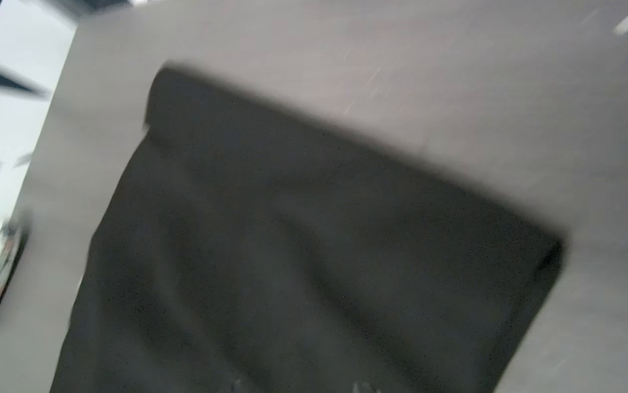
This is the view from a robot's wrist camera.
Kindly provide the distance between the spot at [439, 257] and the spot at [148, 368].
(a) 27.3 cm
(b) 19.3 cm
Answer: (a) 27.3 cm
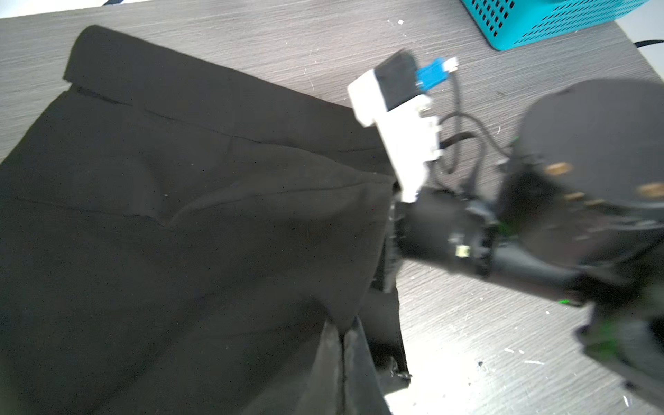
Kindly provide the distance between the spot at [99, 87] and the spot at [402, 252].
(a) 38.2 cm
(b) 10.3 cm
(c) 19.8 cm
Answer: (a) 38.2 cm
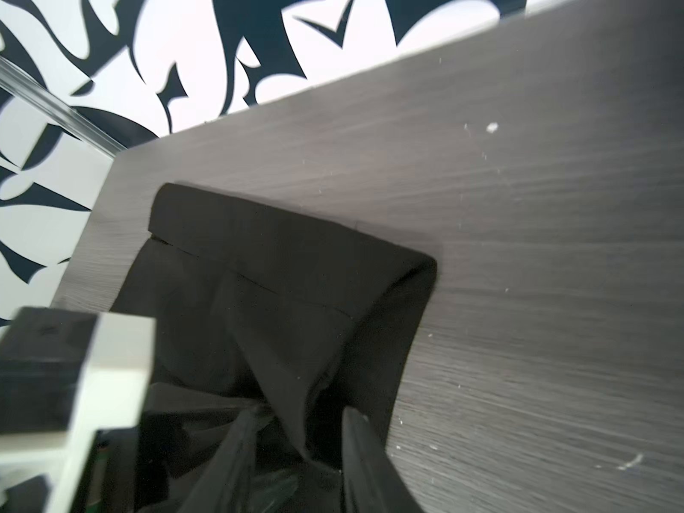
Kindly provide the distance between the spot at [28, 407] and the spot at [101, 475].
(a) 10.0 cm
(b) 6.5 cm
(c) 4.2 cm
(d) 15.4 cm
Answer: (b) 6.5 cm
